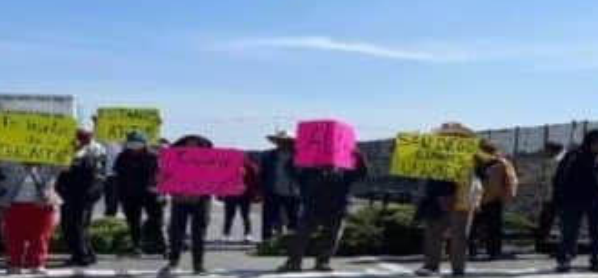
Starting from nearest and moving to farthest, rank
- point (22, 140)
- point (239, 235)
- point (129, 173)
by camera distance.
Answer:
point (22, 140), point (129, 173), point (239, 235)

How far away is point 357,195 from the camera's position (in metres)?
40.4

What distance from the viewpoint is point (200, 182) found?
49.8 ft

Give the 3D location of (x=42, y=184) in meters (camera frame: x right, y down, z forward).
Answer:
(-2.74, 0.49, 14.62)

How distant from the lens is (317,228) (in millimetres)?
15648

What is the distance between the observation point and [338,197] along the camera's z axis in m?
15.5

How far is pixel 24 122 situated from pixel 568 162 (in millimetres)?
6227

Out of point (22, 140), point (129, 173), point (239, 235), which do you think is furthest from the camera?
point (239, 235)

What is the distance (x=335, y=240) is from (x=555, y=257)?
11.5 feet

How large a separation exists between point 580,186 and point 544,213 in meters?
3.12

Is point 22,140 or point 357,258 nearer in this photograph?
point 22,140

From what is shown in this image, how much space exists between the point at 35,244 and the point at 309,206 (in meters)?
3.06

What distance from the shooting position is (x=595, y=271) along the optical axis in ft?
51.0

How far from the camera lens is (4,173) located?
1548cm

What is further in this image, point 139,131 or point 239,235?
point 239,235

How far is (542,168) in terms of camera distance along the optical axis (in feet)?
93.3

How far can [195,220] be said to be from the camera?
1520 cm

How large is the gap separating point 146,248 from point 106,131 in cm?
163

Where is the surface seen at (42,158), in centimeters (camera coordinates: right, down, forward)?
(-275, 22, 1470)

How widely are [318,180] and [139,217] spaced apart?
357cm

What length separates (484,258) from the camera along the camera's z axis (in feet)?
57.8

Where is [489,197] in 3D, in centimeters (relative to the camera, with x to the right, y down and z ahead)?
(231, 71, 1699)

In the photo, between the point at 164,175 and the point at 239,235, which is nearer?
the point at 164,175
